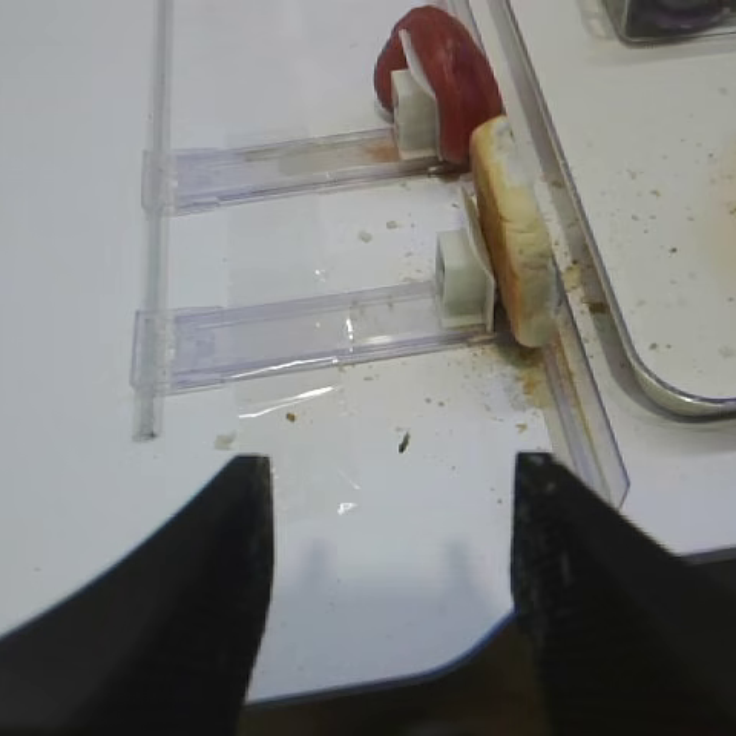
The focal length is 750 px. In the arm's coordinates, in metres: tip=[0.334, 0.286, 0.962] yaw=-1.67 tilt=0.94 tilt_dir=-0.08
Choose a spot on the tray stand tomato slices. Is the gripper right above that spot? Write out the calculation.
Tray stand tomato slices: at (440, 63)
Where the gripper would land: (403, 669)
Gap right in the picture ≈ 0.022 m
Gap up in the picture ≈ 0.244 m
Picture right, in the arm's axes = (cos(yaw), sin(yaw)) = (cos(-1.67), sin(-1.67)) = (-0.099, -0.995)
Picture up, in the arm's axes = (-sin(yaw), cos(yaw)) = (0.995, -0.099)
Move = gap right × picture right + gap up × picture up = 0.022 × (-0.099, -0.995) + 0.244 × (0.995, -0.099) = (0.241, -0.046) m
Target = tip + move = (0.334, 0.286) + (0.241, -0.046) = (0.575, 0.240) m
Length of the move = √(0.241² + (-0.046)²) = 0.245 m
Lined up (within 0.02 m)? 0.245 ≥ 0.02, so no
